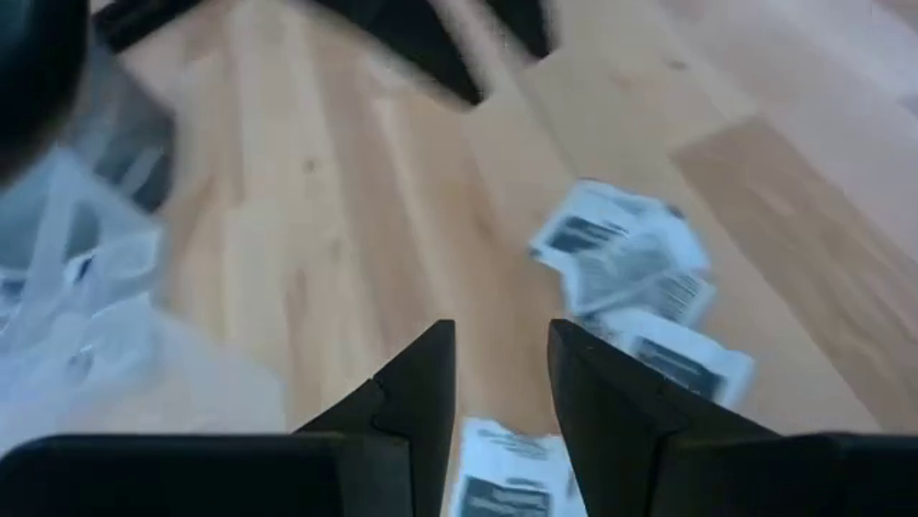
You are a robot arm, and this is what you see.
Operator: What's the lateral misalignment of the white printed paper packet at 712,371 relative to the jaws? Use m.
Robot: right 0.083
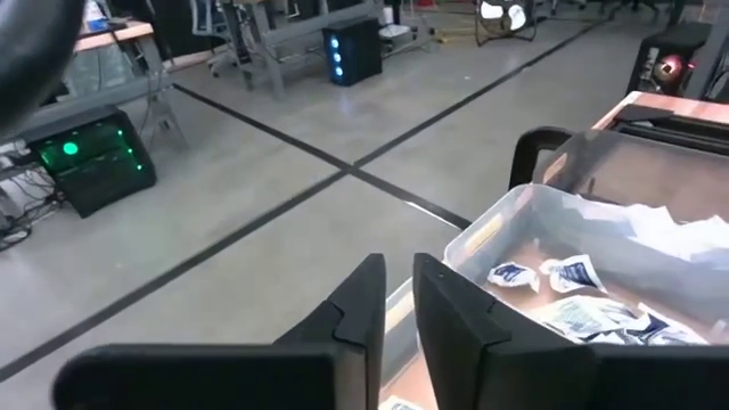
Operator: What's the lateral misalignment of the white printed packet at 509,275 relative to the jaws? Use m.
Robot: right 0.125
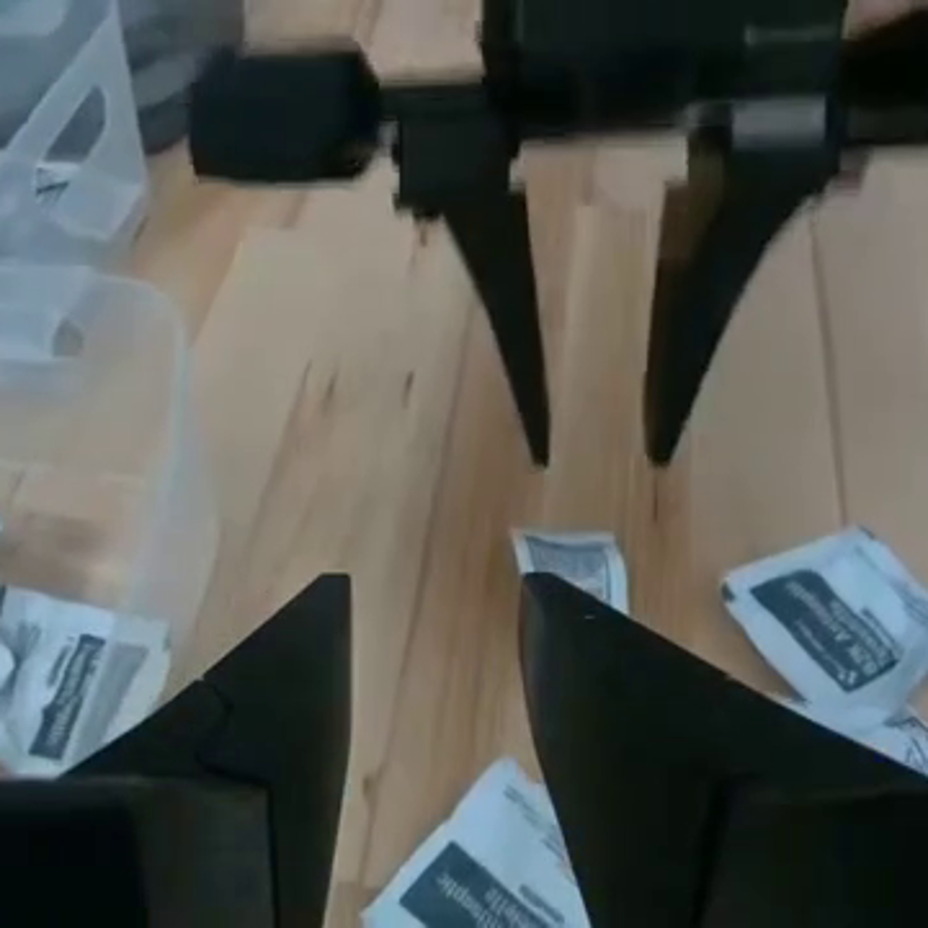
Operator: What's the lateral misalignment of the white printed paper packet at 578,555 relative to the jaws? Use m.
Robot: right 0.053
